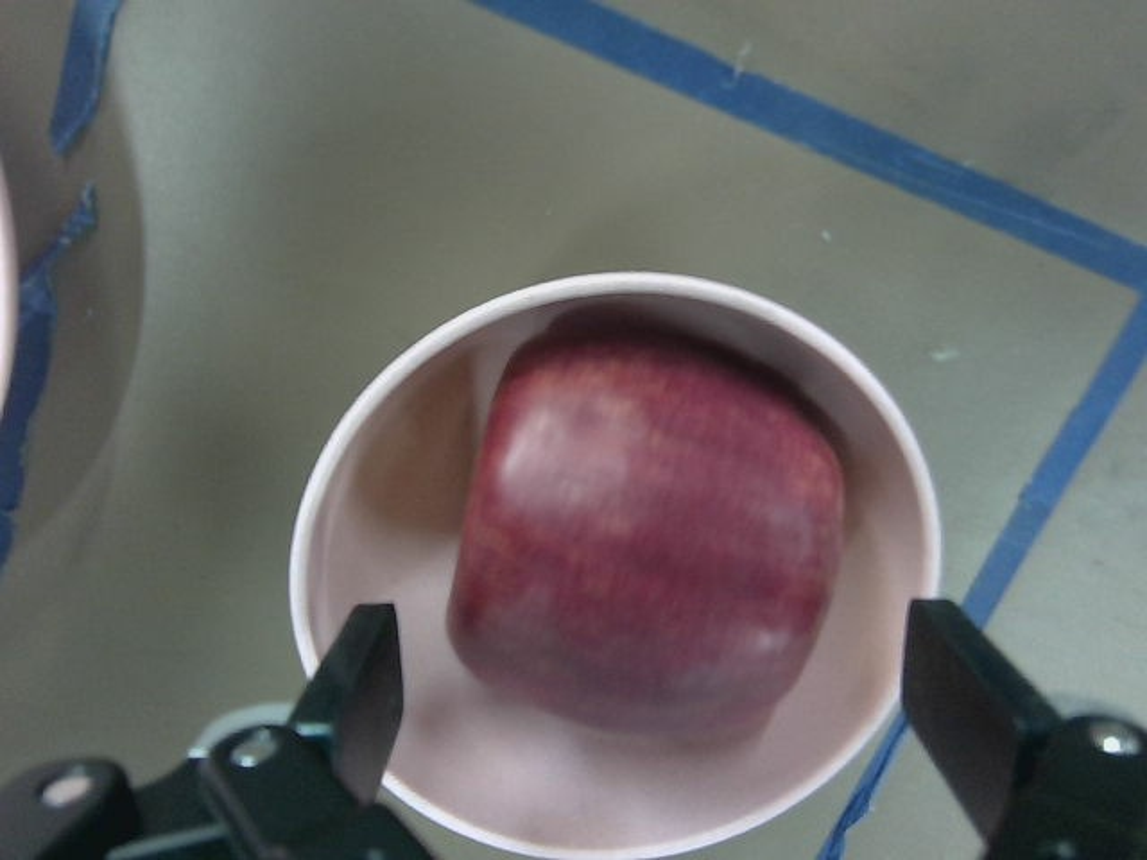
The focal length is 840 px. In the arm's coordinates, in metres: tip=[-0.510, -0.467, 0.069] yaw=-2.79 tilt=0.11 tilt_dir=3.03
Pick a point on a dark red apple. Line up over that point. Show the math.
Dark red apple: pixel (651, 550)
Where the gripper would land: (648, 630)
Gap right in the image ~ -0.001 m
Gap up in the image ~ 0.023 m
Image right, in the arm's axes = (cos(yaw), sin(yaw)) = (cos(-2.79), sin(-2.79)) = (-0.939, -0.344)
Image up, in the arm's axes = (-sin(yaw), cos(yaw)) = (0.344, -0.939)
Move = gap right * image right + gap up * image up = -0.001 * (-0.939, -0.344) + 0.023 * (0.344, -0.939) = (0.009, -0.021) m
New position = tip + move = (-0.510, -0.467) + (0.009, -0.021) = (-0.501, -0.488) m
Length of the move = sqrt(0.009**2 + (-0.021)**2) = 0.023 m
Lined up already (within 0.02 m)? 0.023 >= 0.02, so no
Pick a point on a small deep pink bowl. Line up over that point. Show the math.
Small deep pink bowl: pixel (531, 783)
Where the gripper would land: (648, 630)
Gap right in the image ~ -0.024 m
Gap up in the image ~ -0.041 m
Image right, in the arm's axes = (cos(yaw), sin(yaw)) = (cos(-2.79), sin(-2.79)) = (-0.939, -0.344)
Image up, in the arm's axes = (-sin(yaw), cos(yaw)) = (0.344, -0.939)
Move = gap right * image right + gap up * image up = -0.024 * (-0.939, -0.344) + (-0.041) * (0.344, -0.939) = (0.008, 0.047) m
New position = tip + move = (-0.510, -0.467) + (0.008, 0.047) = (-0.502, -0.420) m
Length of the move = sqrt(0.008**2 + 0.047**2) = 0.048 m
Lined up already (within 0.02 m)? 0.048 >= 0.02, so no
